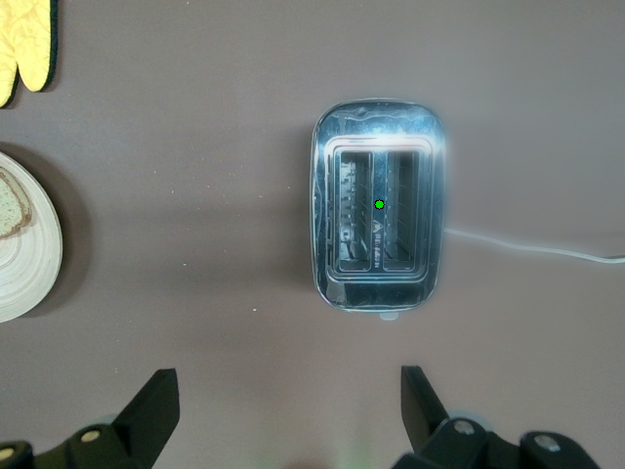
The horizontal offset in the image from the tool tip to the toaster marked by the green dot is 8.8cm to the right.
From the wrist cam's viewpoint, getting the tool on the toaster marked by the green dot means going up.
